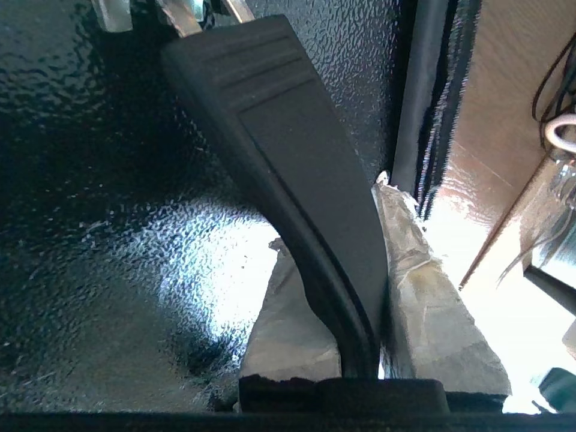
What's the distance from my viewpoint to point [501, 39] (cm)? 40.0 centimeters
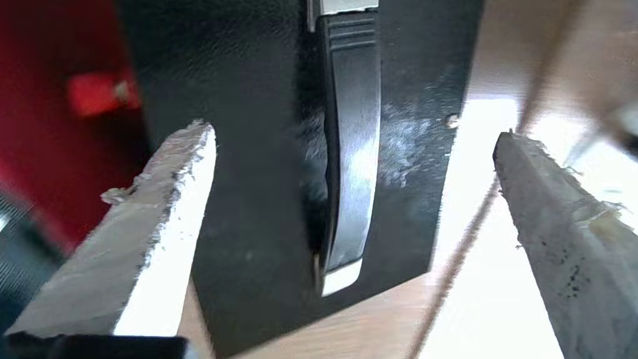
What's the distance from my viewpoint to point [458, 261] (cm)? 63.6 centimeters
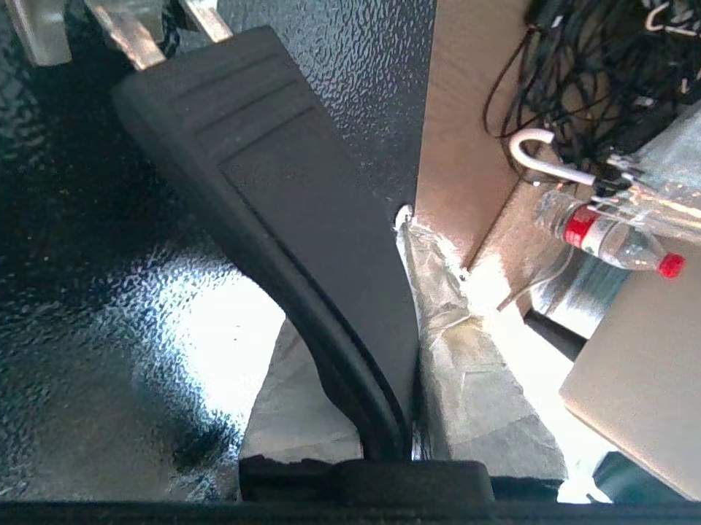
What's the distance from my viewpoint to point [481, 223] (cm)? 73.7 centimeters
